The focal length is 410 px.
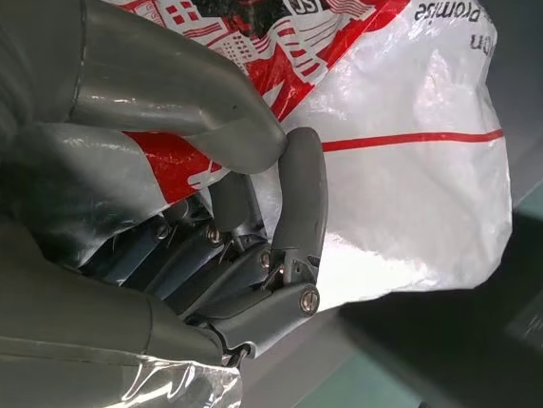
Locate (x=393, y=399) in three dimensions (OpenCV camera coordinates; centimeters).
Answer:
(10.3, 16.5, 33.6)

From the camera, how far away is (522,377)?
19.6 cm

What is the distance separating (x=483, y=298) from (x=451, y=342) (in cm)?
3.7

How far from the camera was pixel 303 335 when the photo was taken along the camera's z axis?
10.64 inches

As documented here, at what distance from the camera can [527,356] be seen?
0.203 metres

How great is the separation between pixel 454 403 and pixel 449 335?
0.040 m

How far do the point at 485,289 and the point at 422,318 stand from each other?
4.2 centimetres

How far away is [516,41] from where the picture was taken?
0.310 m

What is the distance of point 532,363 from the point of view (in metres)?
0.199

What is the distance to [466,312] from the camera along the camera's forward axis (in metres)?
0.238

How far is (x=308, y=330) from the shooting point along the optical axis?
10.68 inches

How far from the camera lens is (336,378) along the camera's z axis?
0.297 m

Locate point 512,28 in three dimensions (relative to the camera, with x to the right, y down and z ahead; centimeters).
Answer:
(18.1, -13.2, 30.4)

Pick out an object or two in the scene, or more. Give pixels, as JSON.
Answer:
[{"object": "package", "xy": [412, 164]}]

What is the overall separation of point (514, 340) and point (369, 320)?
0.085m
